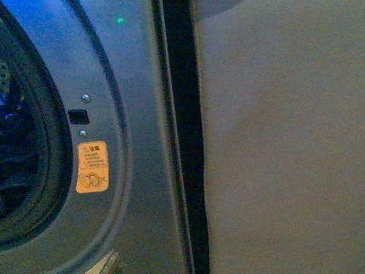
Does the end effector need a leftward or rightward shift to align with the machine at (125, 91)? Should be left.
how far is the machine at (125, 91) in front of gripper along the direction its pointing About 22.1cm, forward only.
